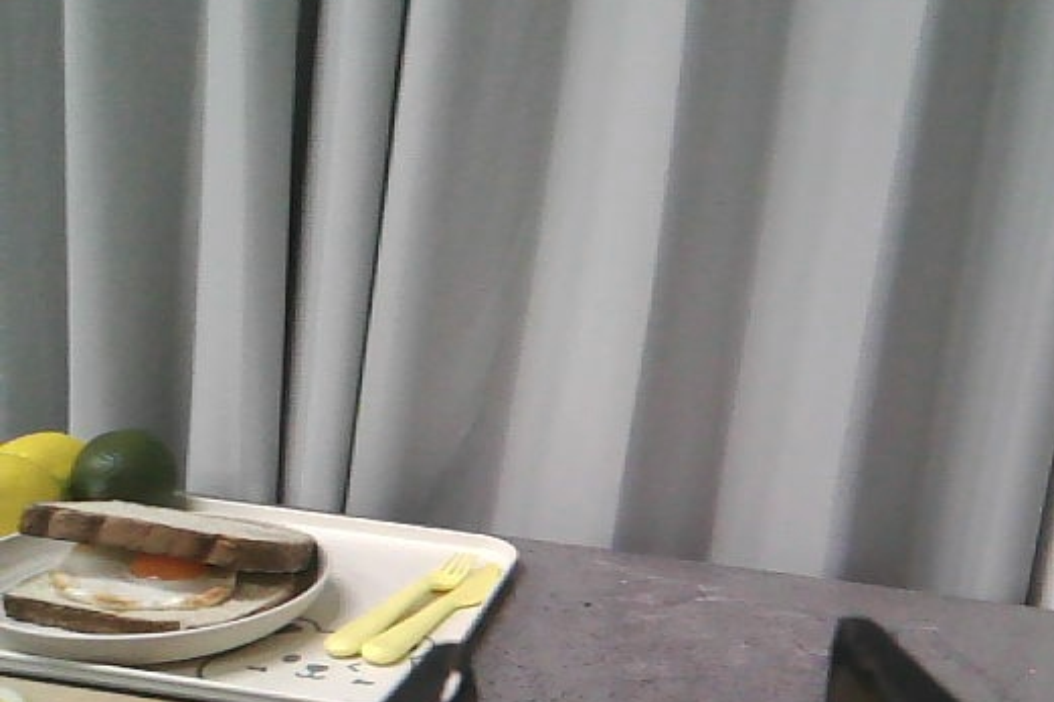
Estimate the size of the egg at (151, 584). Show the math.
Physical size ≈ 9.8 cm
Edge pixels: (53, 571), (230, 595)
Apparent size = √((230 − 53)² + (595 − 571)²) = 179 px
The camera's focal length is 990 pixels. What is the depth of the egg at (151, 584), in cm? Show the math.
Depth = focal length × physical size / apparent size = 990 × 9.8 / 179 = 54.2 cm
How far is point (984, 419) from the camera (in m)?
0.77
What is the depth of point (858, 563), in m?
0.80
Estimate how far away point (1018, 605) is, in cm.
77.0
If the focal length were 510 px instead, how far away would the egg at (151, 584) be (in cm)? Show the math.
Depth = focal length × physical size / apparent size = 510 × 9.8 / 179 = 27.9 cm
